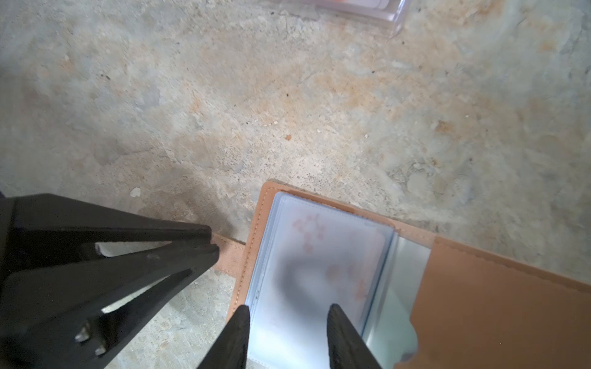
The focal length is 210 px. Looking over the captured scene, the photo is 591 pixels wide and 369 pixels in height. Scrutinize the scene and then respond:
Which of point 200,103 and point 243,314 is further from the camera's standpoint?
point 200,103

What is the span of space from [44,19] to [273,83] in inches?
7.93

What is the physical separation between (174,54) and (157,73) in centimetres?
1.8

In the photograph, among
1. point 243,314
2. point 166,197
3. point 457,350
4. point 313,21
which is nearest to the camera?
point 243,314

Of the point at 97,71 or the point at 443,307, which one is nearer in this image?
the point at 443,307

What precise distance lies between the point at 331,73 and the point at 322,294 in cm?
12.1

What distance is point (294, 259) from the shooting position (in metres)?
0.111

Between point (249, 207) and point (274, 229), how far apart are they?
0.033 meters

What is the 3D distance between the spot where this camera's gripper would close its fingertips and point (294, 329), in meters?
0.024

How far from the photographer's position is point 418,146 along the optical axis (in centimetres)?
12.0

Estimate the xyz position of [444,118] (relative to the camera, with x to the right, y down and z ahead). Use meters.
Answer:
(0.089, -0.041, 0.117)

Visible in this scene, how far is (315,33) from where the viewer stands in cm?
13.0

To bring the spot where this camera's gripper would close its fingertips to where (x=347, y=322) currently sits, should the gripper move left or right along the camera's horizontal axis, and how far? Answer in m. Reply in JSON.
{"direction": "right", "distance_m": 0.023}

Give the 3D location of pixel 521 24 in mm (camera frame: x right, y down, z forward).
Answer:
(124, -85, 110)

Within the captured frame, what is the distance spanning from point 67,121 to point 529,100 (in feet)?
1.013

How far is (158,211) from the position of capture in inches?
5.95

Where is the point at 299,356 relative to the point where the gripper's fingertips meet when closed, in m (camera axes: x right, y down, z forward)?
(0.007, 0.031, 0.017)

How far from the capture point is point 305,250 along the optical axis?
110mm

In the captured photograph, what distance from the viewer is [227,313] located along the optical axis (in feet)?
0.463

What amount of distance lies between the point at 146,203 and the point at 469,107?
214 mm

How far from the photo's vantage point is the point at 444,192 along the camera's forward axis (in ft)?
0.386

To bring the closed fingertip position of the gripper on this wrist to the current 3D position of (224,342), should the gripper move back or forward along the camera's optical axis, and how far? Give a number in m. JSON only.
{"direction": "back", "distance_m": 0.025}

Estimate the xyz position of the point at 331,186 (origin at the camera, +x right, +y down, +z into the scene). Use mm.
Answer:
(28, -5, 129)

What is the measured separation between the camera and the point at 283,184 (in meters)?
0.134

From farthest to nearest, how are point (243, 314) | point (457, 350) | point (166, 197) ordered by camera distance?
point (166, 197) → point (457, 350) → point (243, 314)

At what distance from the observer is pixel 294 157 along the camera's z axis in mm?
133

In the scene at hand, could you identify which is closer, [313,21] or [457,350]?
[457,350]
